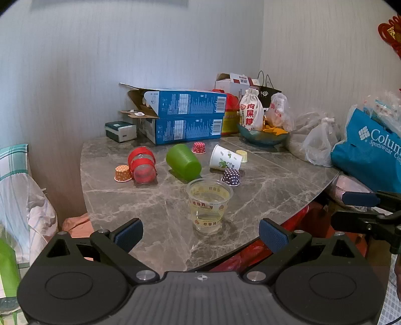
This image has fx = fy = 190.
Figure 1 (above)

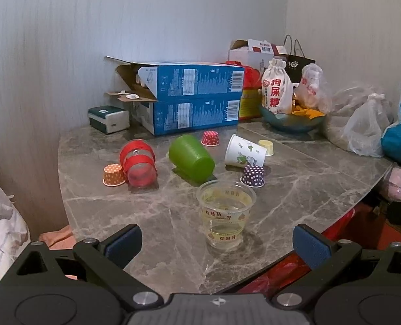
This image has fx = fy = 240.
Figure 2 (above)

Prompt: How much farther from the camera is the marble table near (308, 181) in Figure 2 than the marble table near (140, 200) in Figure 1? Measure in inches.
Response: 4.1

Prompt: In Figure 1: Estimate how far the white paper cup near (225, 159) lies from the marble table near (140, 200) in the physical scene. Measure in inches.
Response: 9.5

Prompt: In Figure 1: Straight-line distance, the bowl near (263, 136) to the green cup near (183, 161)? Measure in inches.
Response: 16.3

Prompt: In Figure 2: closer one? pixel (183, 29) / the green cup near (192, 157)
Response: green cup near (192, 157)

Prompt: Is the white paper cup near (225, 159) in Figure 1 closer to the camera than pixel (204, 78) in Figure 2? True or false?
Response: true

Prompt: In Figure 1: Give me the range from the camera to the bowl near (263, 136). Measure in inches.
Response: 27.8

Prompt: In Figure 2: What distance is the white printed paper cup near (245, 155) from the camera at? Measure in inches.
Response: 19.3

